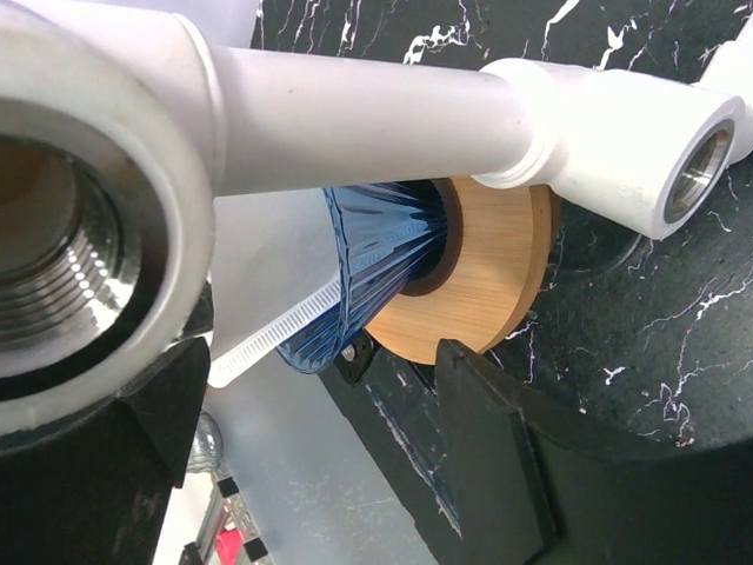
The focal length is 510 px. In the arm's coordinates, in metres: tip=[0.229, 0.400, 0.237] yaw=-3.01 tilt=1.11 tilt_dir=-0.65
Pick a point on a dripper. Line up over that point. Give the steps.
Dripper: pixel (380, 253)
Going straight down, the gripper lands at: (483, 312)
Offset right in the picture ≈ -0.009 m
Offset up in the picture ≈ 0.024 m
Picture right, in the arm's axes = (cos(yaw), sin(yaw)) = (cos(-3.01), sin(-3.01)) = (-0.991, -0.131)
Picture up, in the arm's axes = (-sin(yaw), cos(yaw)) = (0.131, -0.991)
Move = offset right · picture right + offset up · picture up = -0.009 · (-0.991, -0.131) + 0.024 · (0.131, -0.991) = (0.012, -0.023) m
New position = tip + move = (0.229, 0.400) + (0.012, -0.023) = (0.241, 0.377) m
Length of the move = √(0.012² + (-0.023)²) = 0.026 m
Lined up to begin with (within 0.02 m)? 0.026 ≥ 0.02, so no
